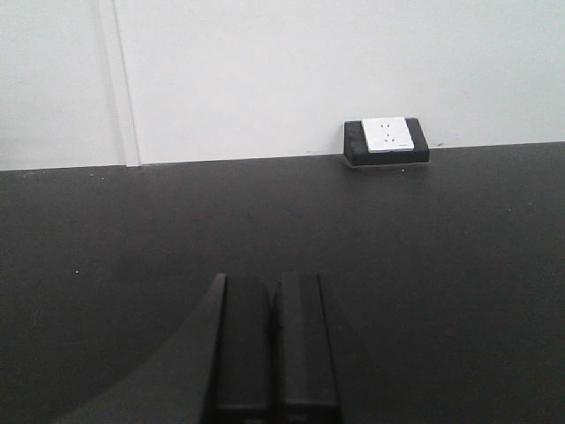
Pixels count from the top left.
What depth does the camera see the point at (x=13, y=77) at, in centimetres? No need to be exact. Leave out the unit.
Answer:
78
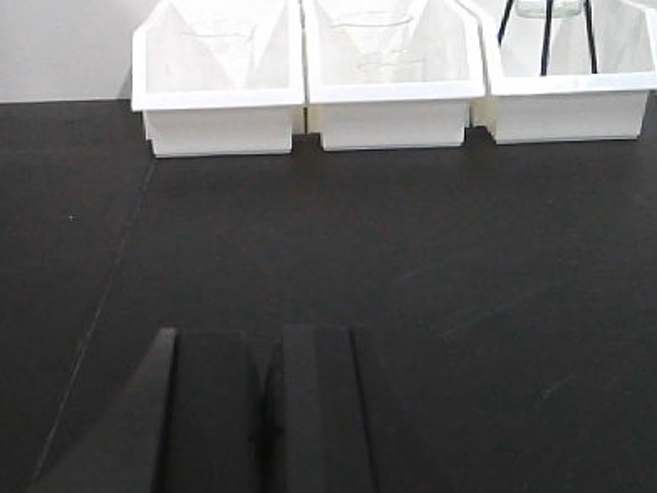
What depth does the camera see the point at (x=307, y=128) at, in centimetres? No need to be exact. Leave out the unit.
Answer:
77
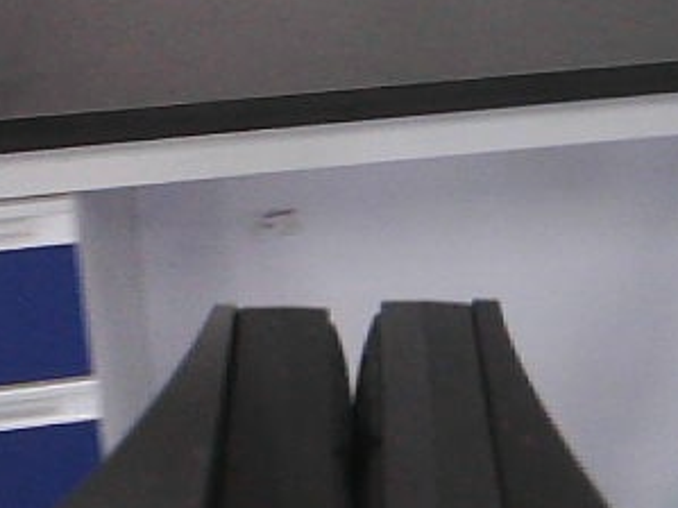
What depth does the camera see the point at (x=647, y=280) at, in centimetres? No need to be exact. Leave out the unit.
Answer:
130
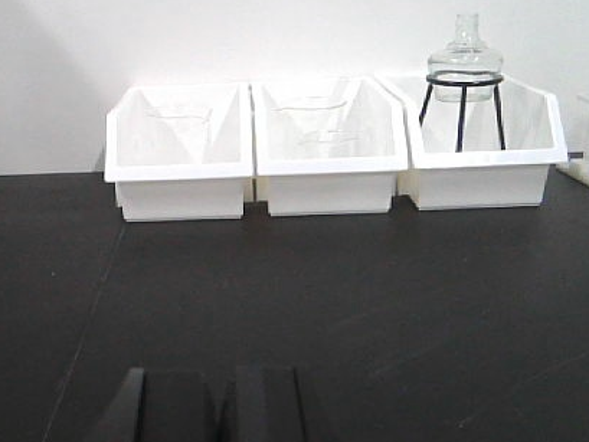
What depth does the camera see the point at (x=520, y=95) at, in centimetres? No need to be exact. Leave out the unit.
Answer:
83
